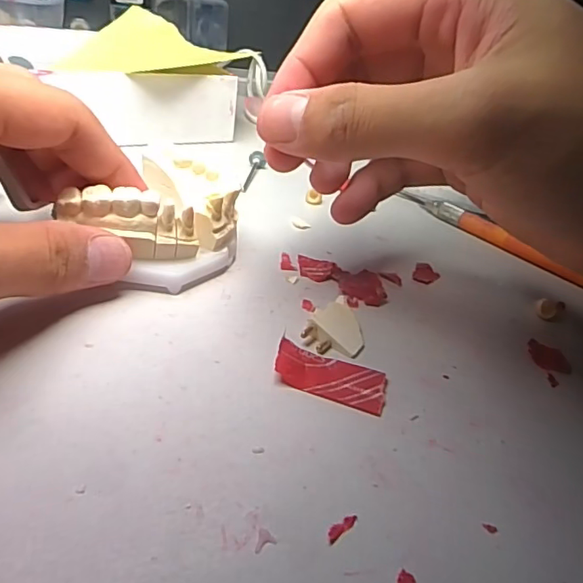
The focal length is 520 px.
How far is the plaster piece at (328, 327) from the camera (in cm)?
17.8
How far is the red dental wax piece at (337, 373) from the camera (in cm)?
15.8
